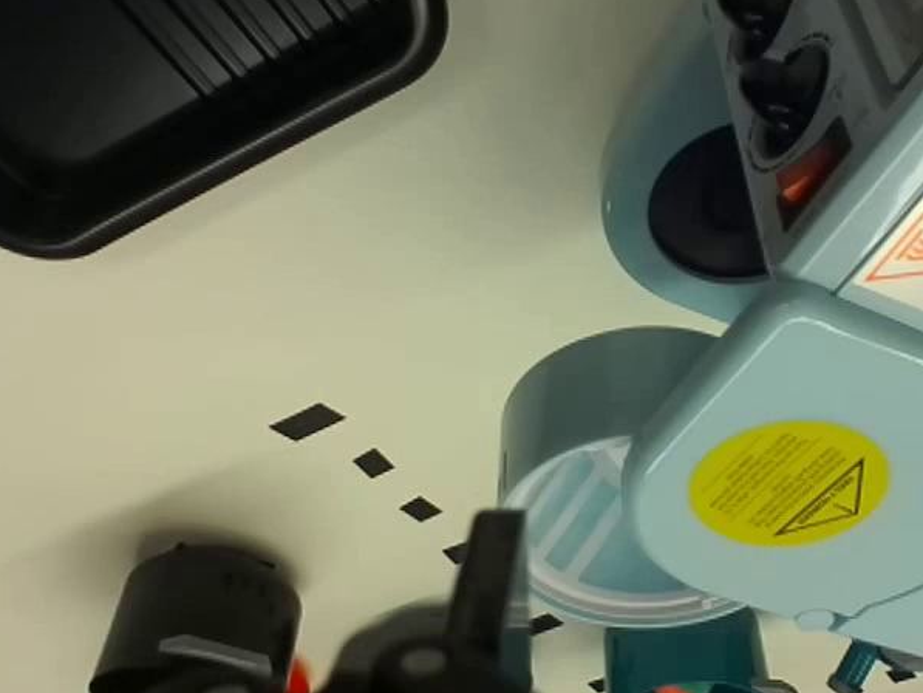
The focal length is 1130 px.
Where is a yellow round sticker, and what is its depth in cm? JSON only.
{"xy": [792, 481], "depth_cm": 36.6}
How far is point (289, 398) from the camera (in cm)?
61.9
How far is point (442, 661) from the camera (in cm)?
11.6
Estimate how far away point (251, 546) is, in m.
0.712
